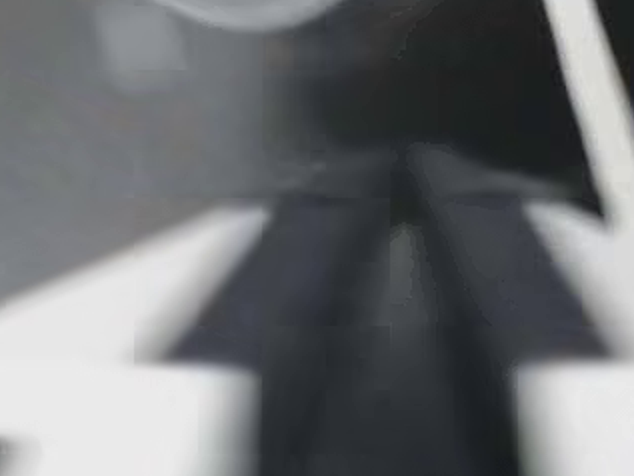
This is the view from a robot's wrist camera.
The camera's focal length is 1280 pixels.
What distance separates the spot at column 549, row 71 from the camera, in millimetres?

Roughly 288 mm from the viewpoint.

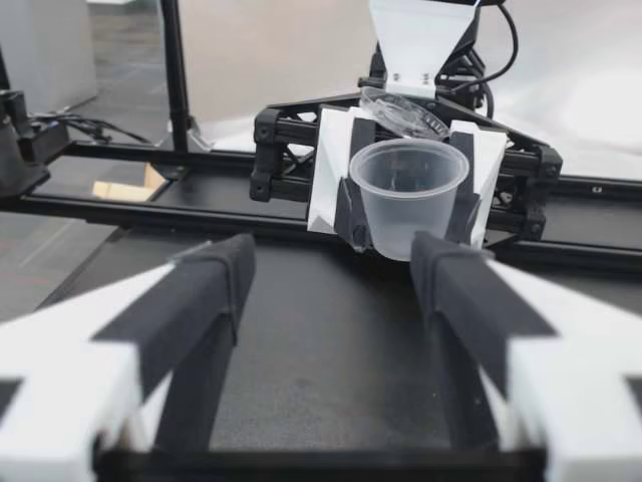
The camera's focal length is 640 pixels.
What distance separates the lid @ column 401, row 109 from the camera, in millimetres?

Roughly 341 mm from the viewpoint.

